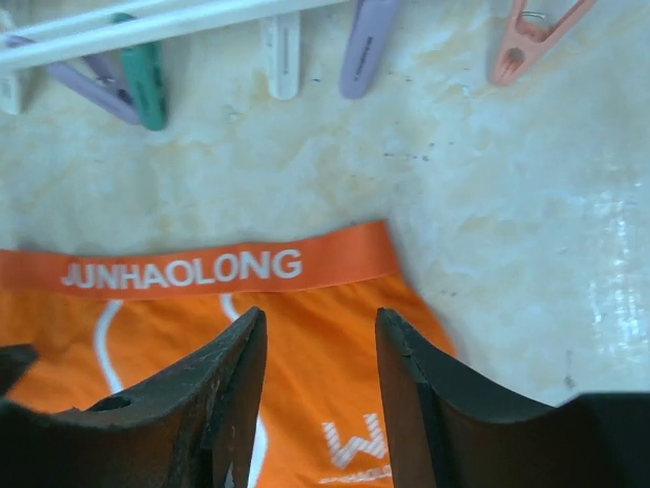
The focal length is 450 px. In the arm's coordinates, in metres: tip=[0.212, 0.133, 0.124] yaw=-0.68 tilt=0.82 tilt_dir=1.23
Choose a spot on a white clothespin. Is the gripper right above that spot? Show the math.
White clothespin: at (280, 26)
Going straight down, the gripper lands at: (388, 272)
Gap right in the image ≈ -0.055 m
Gap up in the image ≈ 0.128 m
Image right, in the arm's axes = (cos(yaw), sin(yaw)) = (cos(-0.68), sin(-0.68)) = (0.778, -0.629)
Image up, in the arm's axes = (-sin(yaw), cos(yaw)) = (0.629, 0.778)
Move = gap right · image right + gap up · image up = -0.055 · (0.778, -0.629) + 0.128 · (0.629, 0.778) = (0.038, 0.134) m
Target = tip + move = (0.212, 0.133) + (0.038, 0.134) = (0.250, 0.267) m
Distance to move = √(0.038² + 0.134²) = 0.139 m
Lined up (within 0.02 m)? 0.139 ≥ 0.02, so no
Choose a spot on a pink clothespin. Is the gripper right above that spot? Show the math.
Pink clothespin: at (528, 39)
Going straight down, the gripper lands at: (388, 272)
Gap right in the image ≈ 0.064 m
Gap up in the image ≈ 0.111 m
Image right, in the arm's axes = (cos(yaw), sin(yaw)) = (cos(-0.68), sin(-0.68)) = (0.778, -0.629)
Image up, in the arm's axes = (-sin(yaw), cos(yaw)) = (0.629, 0.778)
Move = gap right · image right + gap up · image up = 0.064 · (0.778, -0.629) + 0.111 · (0.629, 0.778) = (0.120, 0.046) m
Target = tip + move = (0.212, 0.133) + (0.120, 0.046) = (0.332, 0.179) m
Distance to move = √(0.120² + 0.046²) = 0.129 m
Lined up (within 0.02 m)? 0.129 ≥ 0.02, so no
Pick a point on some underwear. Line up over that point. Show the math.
Underwear: at (115, 315)
Going straight down, the gripper lands at: (388, 272)
Gap right in the image ≈ -0.193 m
Gap up in the image ≈ -0.041 m
Image right, in the arm's axes = (cos(yaw), sin(yaw)) = (cos(-0.68), sin(-0.68)) = (0.778, -0.629)
Image up, in the arm's axes = (-sin(yaw), cos(yaw)) = (0.629, 0.778)
Move = gap right · image right + gap up · image up = -0.193 · (0.778, -0.629) + (-0.041) · (0.629, 0.778) = (-0.176, 0.089) m
Target = tip + move = (0.212, 0.133) + (-0.176, 0.089) = (0.036, 0.222) m
Distance to move = √((-0.176)² + 0.089²) = 0.197 m
Lined up before moving (within 0.02 m)? 0.197 ≥ 0.02, so no
